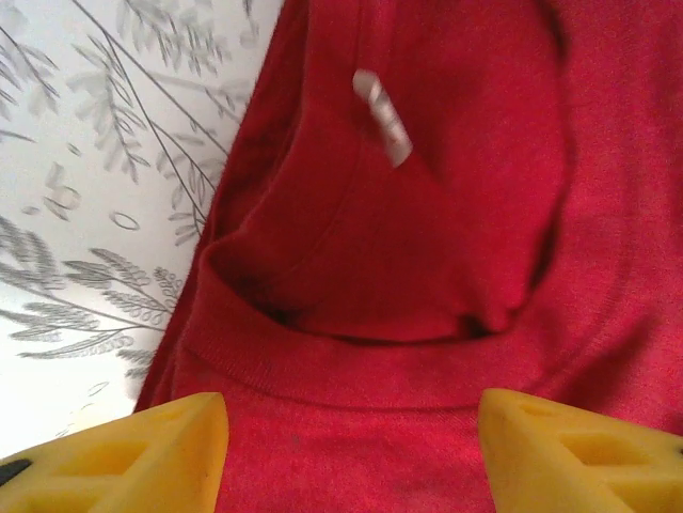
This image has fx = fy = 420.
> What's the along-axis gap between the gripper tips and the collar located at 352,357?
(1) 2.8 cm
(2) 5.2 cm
1
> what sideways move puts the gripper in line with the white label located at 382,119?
Right: 0.8 cm
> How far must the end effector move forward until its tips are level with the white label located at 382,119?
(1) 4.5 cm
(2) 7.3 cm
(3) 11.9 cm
1
